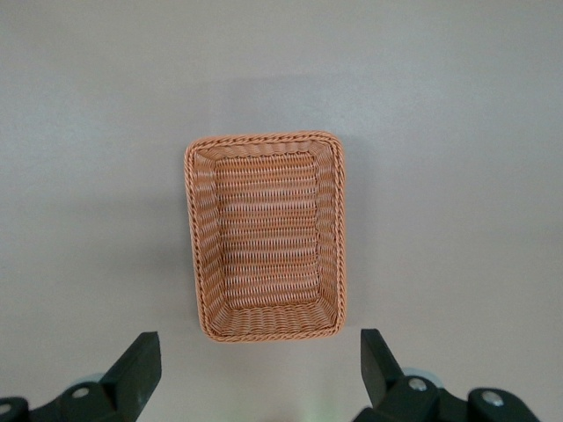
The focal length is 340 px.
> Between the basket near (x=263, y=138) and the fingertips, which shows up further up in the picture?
the basket near (x=263, y=138)
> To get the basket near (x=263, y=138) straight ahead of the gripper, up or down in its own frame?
up
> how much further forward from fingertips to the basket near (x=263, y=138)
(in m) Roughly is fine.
0.37 m
